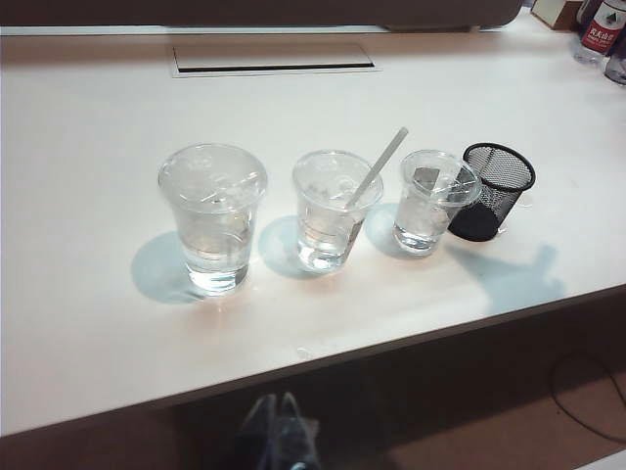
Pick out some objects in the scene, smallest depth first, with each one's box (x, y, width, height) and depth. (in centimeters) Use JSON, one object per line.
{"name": "clear plastic cup", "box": [158, 144, 109, 152], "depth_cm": 39.4}
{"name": "clear plastic cup", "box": [292, 150, 90, 122], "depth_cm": 45.7}
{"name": "clear plastic cup", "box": [393, 150, 88, 107], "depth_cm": 52.0}
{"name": "black mesh pen holder", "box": [449, 143, 86, 98], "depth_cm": 58.5}
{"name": "plastic water bottle", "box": [573, 0, 53, 67], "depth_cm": 96.4}

